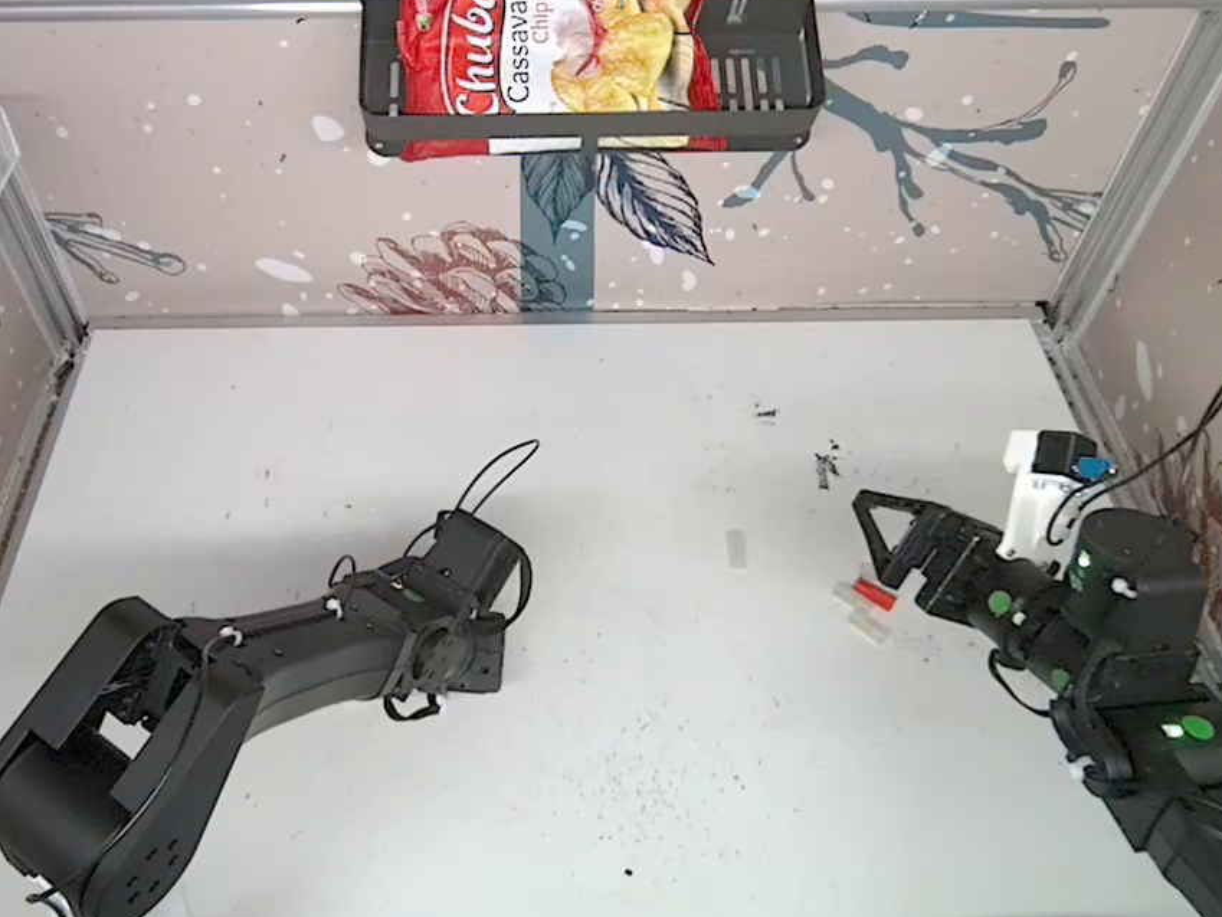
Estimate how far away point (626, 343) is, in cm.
124.4
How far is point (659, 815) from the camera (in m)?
0.87
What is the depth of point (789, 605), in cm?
99.4
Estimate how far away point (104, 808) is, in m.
0.48
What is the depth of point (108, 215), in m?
1.17
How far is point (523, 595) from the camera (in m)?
0.79
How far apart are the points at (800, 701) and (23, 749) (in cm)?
67.2
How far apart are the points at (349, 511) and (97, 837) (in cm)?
60.9
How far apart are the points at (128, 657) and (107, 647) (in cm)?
1.5
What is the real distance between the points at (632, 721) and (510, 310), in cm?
54.2
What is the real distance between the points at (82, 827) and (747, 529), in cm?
72.6
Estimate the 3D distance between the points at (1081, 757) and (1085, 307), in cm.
80.5
